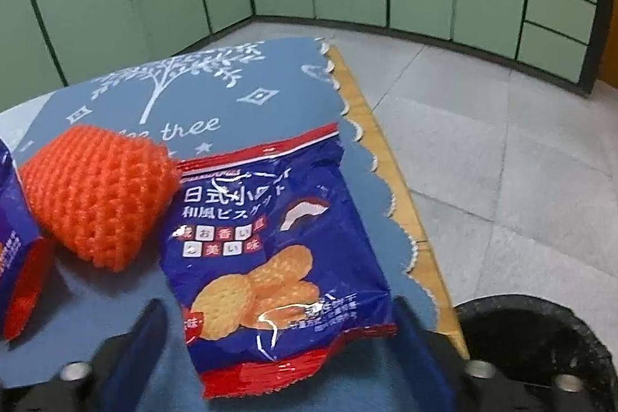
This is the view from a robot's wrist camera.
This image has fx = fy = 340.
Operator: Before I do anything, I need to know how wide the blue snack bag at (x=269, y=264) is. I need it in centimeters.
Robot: Close to 7.9 centimetres.
